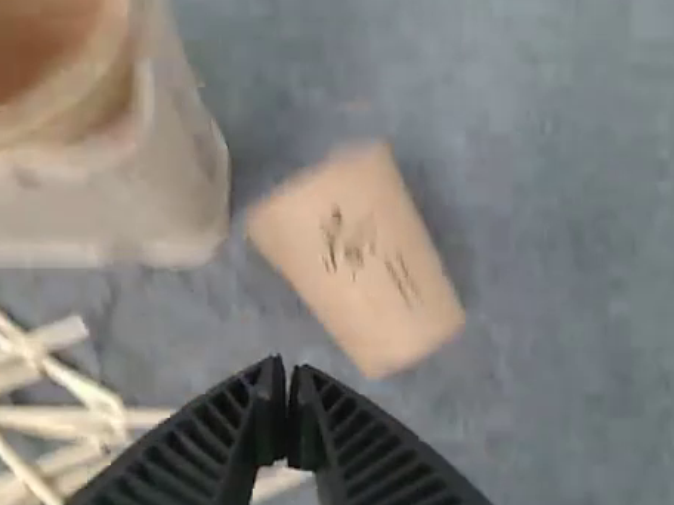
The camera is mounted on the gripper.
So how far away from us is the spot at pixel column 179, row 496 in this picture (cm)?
9cm

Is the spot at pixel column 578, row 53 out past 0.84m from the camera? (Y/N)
N

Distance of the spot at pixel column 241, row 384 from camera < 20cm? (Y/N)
Y

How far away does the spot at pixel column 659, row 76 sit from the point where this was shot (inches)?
14in

